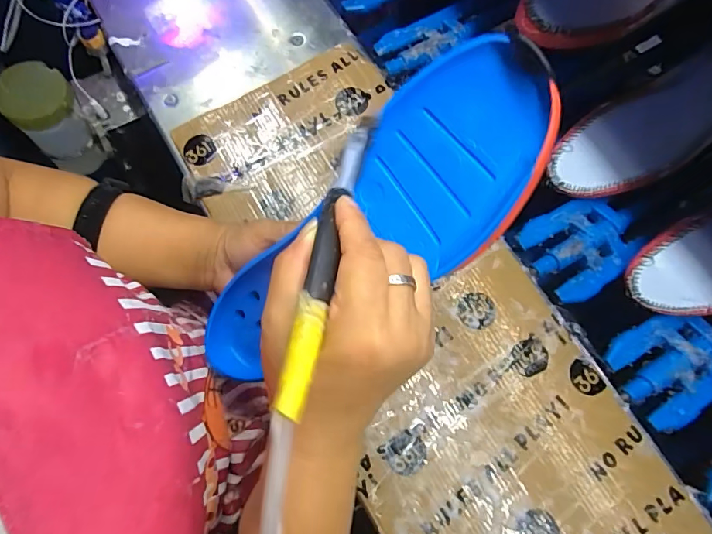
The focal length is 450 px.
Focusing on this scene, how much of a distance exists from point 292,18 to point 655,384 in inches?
20.96

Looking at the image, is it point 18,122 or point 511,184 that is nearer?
point 511,184

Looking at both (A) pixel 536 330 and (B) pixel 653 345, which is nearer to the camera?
(A) pixel 536 330

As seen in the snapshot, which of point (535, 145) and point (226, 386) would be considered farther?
point (226, 386)

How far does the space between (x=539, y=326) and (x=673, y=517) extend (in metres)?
0.178

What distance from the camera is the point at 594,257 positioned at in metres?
0.482

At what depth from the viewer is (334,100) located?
47.2 cm

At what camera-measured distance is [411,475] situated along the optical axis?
37.6cm

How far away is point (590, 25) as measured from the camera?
446 millimetres

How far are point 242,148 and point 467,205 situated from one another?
0.274 meters

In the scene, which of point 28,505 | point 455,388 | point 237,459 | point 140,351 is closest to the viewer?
point 28,505

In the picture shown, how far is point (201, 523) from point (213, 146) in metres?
0.346

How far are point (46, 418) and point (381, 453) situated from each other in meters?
0.269

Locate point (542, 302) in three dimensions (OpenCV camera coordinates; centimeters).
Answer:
(17.0, 3.3, 42.5)

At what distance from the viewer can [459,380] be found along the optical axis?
1.316 ft

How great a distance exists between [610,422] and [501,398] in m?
0.093

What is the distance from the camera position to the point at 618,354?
1.494 ft

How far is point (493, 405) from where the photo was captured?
0.397 meters

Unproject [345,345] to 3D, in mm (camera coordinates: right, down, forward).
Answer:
(-5, 32, 179)

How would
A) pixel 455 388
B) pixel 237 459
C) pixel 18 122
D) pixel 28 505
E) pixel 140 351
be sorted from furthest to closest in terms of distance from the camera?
1. pixel 18 122
2. pixel 455 388
3. pixel 237 459
4. pixel 140 351
5. pixel 28 505

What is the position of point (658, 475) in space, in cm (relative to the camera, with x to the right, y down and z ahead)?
(24.9, 17.3, 39.0)

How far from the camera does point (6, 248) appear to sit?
200 mm

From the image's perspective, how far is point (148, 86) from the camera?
47.0cm
